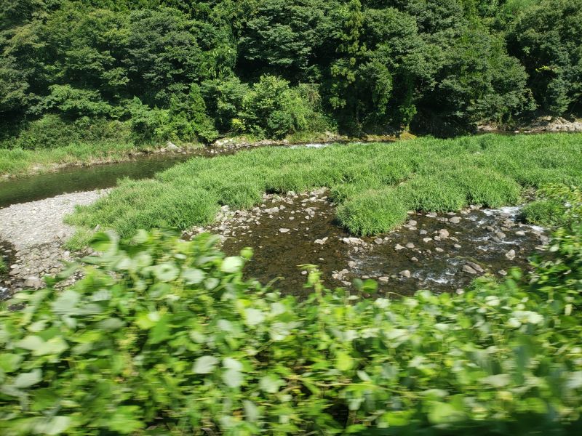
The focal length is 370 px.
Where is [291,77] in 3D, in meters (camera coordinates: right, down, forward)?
(0.04, -14.22, 37.25)

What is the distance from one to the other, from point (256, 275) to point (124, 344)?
304 inches

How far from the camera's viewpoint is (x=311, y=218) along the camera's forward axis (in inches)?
494

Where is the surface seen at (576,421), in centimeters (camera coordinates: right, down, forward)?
(80, 57, 104)

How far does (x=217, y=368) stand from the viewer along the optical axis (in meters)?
1.52

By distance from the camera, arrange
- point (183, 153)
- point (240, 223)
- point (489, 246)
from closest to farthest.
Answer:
point (489, 246), point (240, 223), point (183, 153)

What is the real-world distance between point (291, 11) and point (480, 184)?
90.3 feet

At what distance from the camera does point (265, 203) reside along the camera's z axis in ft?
46.4

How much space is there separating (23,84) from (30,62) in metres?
3.11

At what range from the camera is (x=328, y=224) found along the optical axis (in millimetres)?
11922

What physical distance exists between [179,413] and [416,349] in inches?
41.8

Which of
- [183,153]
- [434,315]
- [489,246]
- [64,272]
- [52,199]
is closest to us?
[64,272]

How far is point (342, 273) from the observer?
878 cm

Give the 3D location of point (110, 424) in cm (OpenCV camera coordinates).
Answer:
(-63, 72, 129)

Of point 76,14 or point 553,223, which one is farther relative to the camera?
point 76,14

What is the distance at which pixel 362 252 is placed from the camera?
9836 millimetres

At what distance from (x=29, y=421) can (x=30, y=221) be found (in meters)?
15.8

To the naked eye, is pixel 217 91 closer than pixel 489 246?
No

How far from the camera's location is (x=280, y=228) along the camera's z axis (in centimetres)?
1185

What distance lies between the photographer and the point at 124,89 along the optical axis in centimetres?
3500

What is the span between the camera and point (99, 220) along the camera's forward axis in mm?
13188

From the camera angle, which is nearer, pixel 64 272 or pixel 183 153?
pixel 64 272

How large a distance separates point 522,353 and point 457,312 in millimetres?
1024
